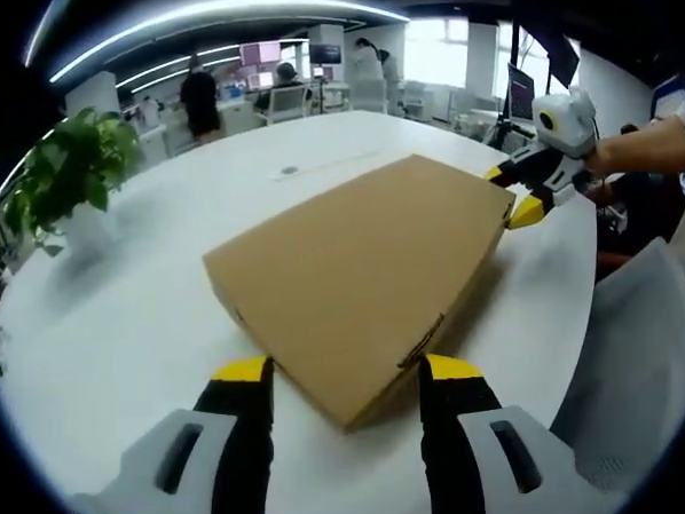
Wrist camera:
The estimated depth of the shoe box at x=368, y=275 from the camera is 14 centimetres.
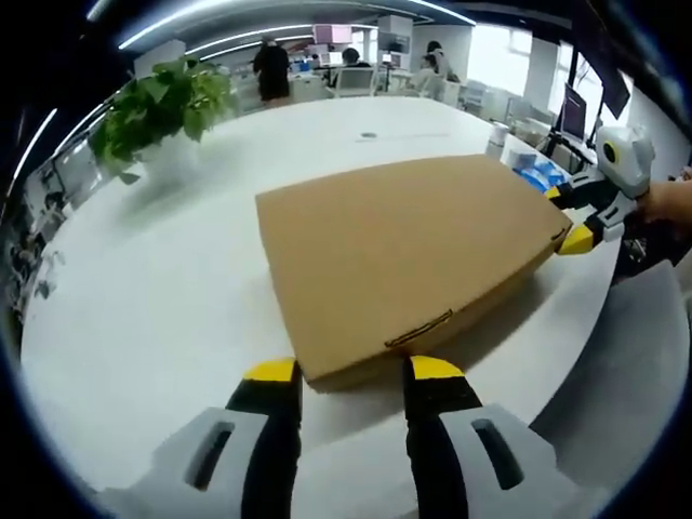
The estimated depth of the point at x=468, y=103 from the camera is 346 centimetres.
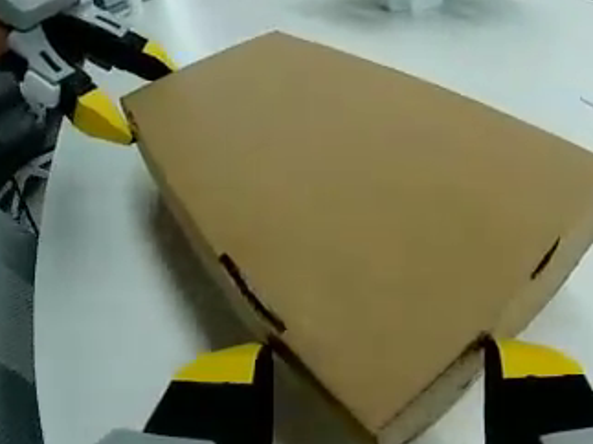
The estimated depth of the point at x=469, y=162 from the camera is 15 centimetres.
